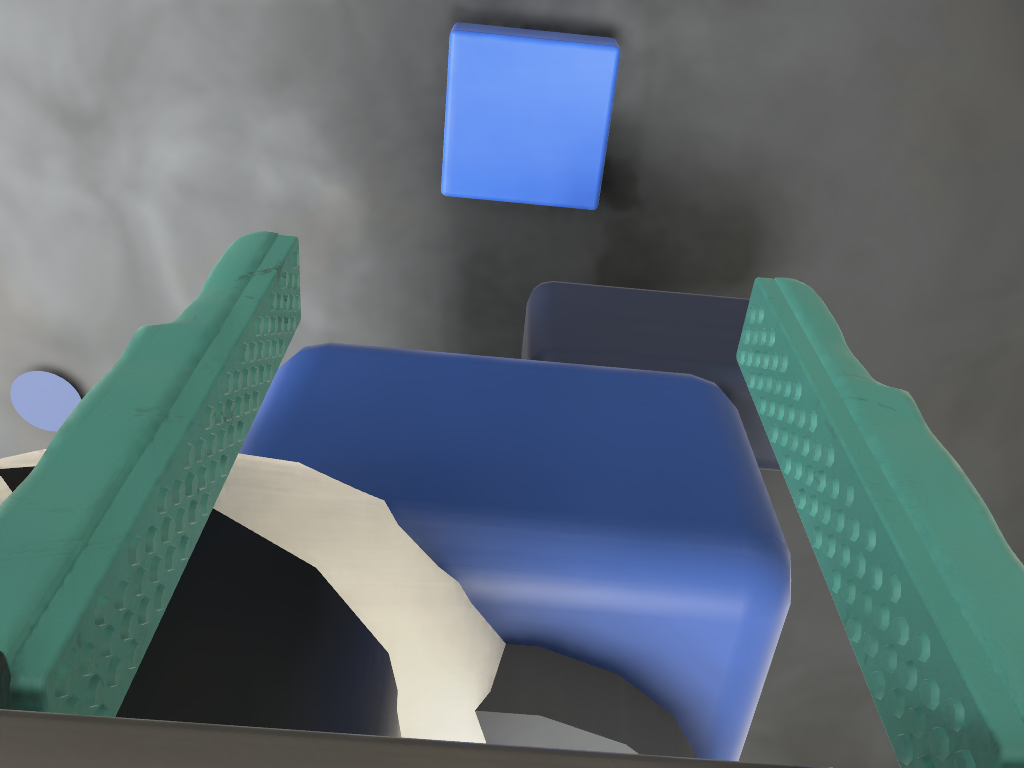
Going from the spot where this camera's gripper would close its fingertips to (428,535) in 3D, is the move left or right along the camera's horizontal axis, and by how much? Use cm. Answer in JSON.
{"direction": "left", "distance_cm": 1.9}

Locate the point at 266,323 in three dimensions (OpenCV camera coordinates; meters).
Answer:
(-0.038, -0.009, 0.141)

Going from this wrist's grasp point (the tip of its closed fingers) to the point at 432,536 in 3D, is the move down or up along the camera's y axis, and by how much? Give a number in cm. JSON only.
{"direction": "down", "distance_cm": 4.7}

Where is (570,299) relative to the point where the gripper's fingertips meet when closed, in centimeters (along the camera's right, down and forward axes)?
(1.6, -1.1, 12.5)

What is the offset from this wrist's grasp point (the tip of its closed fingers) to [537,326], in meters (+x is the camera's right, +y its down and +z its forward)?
(0.005, -0.002, 0.112)

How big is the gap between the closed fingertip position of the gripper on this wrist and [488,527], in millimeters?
52

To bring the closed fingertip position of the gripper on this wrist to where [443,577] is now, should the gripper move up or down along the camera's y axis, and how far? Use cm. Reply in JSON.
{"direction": "down", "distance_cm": 5.5}

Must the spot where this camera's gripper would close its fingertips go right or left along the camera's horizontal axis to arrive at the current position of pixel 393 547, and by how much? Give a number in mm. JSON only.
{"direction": "left", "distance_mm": 25}

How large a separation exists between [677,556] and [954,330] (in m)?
0.234

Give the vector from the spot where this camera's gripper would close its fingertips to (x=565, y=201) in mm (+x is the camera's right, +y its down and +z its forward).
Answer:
(17, -49, 157)

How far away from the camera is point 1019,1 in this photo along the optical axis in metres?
0.306

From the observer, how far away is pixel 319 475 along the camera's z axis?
0.195 meters

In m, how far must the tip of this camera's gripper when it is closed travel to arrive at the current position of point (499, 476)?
0.051

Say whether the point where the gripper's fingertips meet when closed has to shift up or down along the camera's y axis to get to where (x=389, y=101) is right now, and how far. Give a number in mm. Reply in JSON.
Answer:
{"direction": "up", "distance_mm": 84}

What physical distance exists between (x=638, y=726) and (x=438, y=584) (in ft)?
0.174

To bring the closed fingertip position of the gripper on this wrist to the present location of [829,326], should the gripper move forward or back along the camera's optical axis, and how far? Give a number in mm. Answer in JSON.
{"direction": "back", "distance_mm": 19}

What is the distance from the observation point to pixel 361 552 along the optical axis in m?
0.170

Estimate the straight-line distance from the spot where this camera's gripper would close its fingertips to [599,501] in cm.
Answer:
5.4

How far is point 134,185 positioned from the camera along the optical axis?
343 millimetres

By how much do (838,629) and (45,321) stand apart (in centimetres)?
38.6
